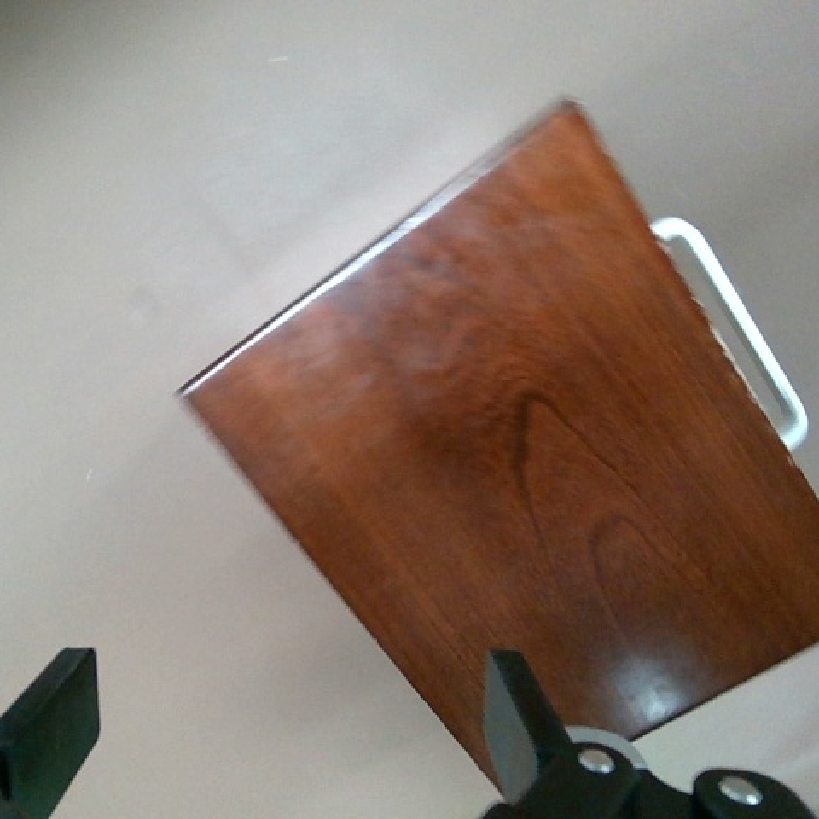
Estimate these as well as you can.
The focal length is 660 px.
Q1. Relative to the hand, does the handle near (775, 379) fall on the left or right?
Options: right | left
A1. right

Q2. To aim the TCP right at the handle near (775, 379), is that up or down in the image?
Options: up | down
A2. up

Q3. In the approach direction, what's the distance between the fingertips and the handle near (775, 379)?
Options: 24.6 cm | 48.2 cm
A3. 24.6 cm

